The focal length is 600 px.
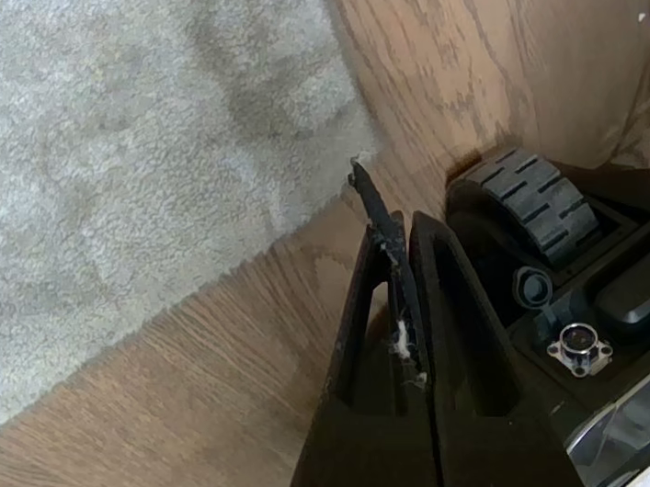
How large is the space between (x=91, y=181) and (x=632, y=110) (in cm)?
52.6

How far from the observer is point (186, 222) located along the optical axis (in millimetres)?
400

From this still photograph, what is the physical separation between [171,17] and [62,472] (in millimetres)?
363

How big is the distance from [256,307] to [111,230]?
0.491 ft

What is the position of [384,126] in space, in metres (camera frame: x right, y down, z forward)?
(0.046, -0.091, 0.462)

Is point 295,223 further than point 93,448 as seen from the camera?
No

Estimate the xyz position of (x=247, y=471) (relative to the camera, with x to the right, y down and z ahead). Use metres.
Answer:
(-0.077, 0.228, 0.595)

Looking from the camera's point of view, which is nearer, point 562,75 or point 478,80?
point 478,80

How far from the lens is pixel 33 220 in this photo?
1.169ft

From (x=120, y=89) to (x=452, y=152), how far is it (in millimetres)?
281

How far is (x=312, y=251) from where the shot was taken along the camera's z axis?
1.615 ft

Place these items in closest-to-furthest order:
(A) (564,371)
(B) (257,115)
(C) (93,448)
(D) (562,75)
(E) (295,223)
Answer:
(A) (564,371), (B) (257,115), (E) (295,223), (C) (93,448), (D) (562,75)

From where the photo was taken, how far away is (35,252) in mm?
367

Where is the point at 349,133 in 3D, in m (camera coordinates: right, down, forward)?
(0.018, -0.079, 0.429)

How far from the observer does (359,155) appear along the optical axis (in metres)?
0.44

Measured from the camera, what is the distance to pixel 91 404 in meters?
0.46

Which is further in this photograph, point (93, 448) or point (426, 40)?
point (93, 448)

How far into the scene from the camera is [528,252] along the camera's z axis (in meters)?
0.44

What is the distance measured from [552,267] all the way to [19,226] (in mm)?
349

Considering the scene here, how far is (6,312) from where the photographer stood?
37.9 centimetres

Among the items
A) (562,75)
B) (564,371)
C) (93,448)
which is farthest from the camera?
(562,75)

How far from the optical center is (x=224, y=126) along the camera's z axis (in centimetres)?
37.7

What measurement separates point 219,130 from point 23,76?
0.358 ft
